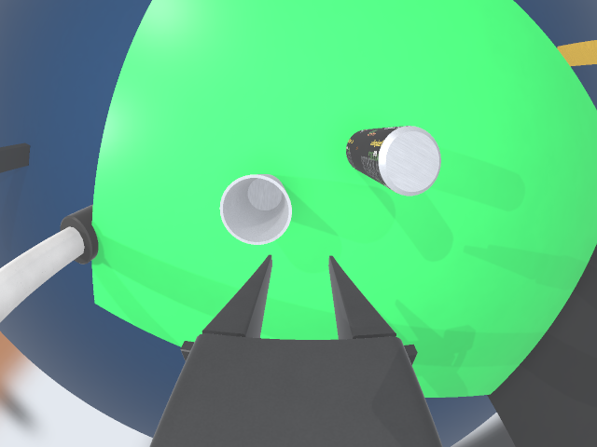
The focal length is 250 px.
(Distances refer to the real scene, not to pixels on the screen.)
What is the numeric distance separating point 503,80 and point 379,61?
212 millimetres

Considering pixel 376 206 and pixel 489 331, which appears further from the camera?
pixel 489 331

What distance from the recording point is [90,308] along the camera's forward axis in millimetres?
1568

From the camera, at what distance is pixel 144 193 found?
1.010 ft

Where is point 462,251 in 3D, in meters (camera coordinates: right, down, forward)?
(0.258, 0.045, 0.341)

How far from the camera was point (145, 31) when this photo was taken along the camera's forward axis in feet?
0.758

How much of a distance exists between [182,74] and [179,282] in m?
0.299

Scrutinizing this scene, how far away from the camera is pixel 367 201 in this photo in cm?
31.5

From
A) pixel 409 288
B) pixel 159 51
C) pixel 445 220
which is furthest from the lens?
pixel 409 288

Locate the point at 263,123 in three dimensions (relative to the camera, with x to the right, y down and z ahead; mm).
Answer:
(-41, -119, 282)

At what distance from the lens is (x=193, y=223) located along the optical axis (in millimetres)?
323

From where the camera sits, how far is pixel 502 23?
0.707 ft

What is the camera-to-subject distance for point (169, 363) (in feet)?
5.684

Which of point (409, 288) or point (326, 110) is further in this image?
point (409, 288)

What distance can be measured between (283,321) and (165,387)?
245.0 centimetres

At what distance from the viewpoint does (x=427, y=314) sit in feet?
1.246

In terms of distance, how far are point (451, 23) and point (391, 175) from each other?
291 mm
